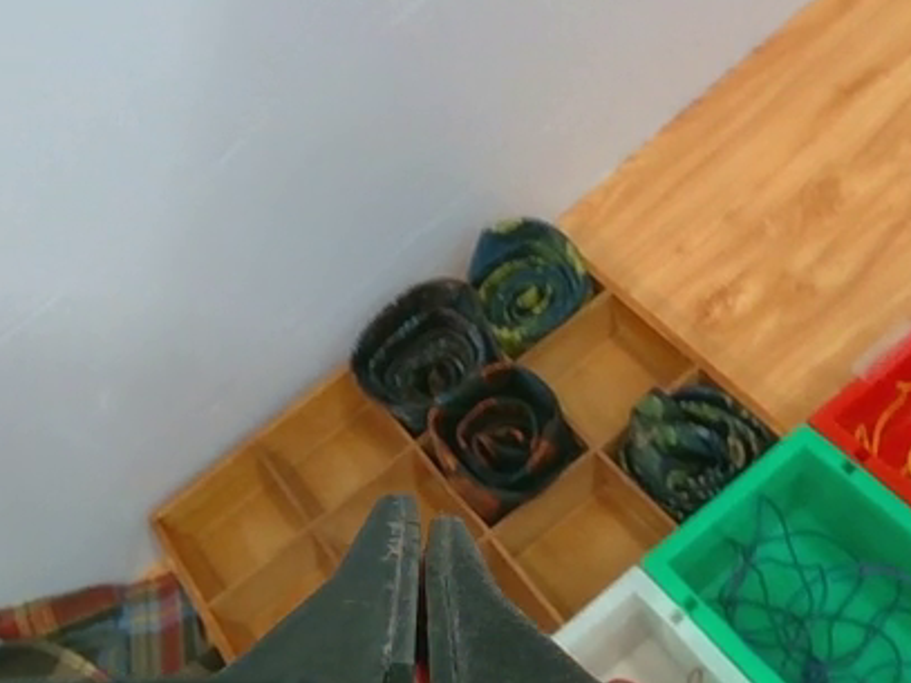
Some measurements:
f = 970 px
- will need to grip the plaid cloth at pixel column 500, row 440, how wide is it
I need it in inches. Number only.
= 3.3
